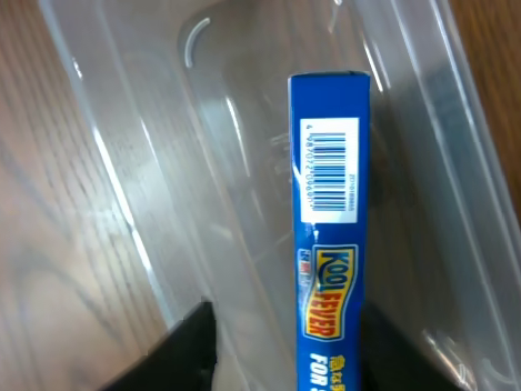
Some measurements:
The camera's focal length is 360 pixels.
the container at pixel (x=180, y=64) distance along gripper axis (inches): 7
L/R of the container w.r.t. gripper: left
